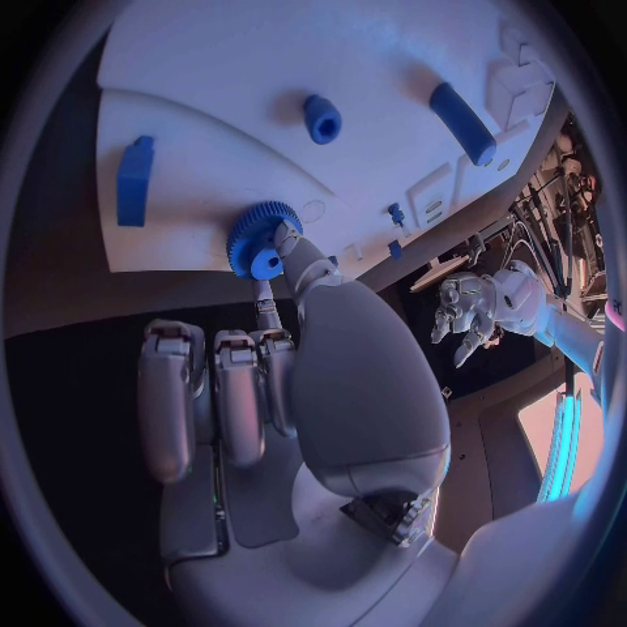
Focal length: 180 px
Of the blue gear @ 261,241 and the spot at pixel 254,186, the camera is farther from the blue gear @ 261,241.
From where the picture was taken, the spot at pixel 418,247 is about 14 inches away.
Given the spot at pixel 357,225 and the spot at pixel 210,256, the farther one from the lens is the spot at pixel 357,225.
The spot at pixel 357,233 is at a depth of 8 inches.
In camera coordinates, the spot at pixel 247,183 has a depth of 3 inches.
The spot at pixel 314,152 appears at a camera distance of 3 inches.
